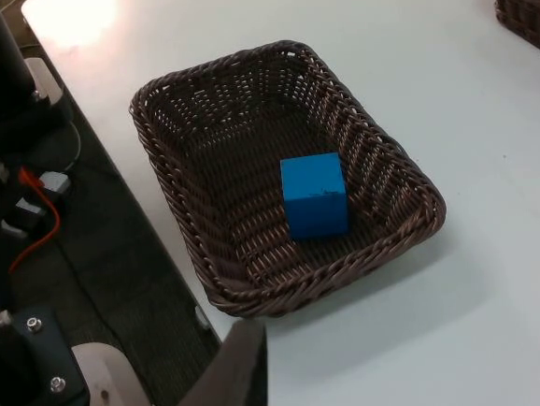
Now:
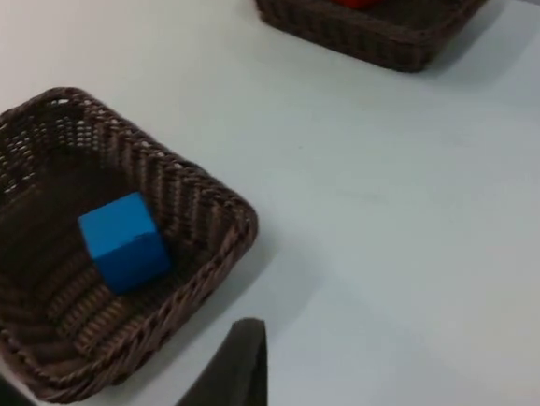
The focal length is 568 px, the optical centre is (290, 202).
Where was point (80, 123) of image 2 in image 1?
[300, 78]
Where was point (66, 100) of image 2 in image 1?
[294, 54]
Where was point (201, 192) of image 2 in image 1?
[395, 170]
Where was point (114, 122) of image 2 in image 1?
[331, 83]
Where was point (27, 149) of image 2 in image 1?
[249, 89]
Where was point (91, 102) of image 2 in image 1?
[314, 60]
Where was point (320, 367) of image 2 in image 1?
[466, 374]
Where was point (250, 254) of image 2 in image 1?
[423, 244]
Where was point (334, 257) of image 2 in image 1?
[510, 274]
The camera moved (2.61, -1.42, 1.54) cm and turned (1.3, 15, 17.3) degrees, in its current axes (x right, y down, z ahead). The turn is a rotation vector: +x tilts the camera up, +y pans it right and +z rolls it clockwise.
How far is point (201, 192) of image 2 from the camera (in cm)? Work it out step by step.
In image 1: (395, 170)
Lens distortion: small
Without the rotation = (395, 170) rotated by (-1.3, -15, -17.3) degrees = (235, 176)
Disparity in x = 235 - 201 = 34 px
Pixels from centre = 235 - 290 = -55 px
Depth = (focal length * move right - pixels from centre * move ahead) / disparity = (568 * 2.61 - (-55) * 1.54) / 34 = (1482.48 - (-84.7)) / 34 = 1567.18 / 34 = 46.1 cm
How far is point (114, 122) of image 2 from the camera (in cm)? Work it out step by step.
In image 1: (331, 83)
Lens distortion: small
Without the rotation = (331, 83) rotated by (-1.3, -15, -17.3) degrees = (147, 109)
Disparity in x = 147 - 114 = 33 px
Pixels from centre = 147 - 290 = -143 px
Depth = (focal length * move right - pixels from centre * move ahead) / disparity = (568 * 2.61 - (-143) * 1.54) / 33 = (1482.48 - (-220.22)) / 33 = 1702.7 / 33 = 51.6 cm
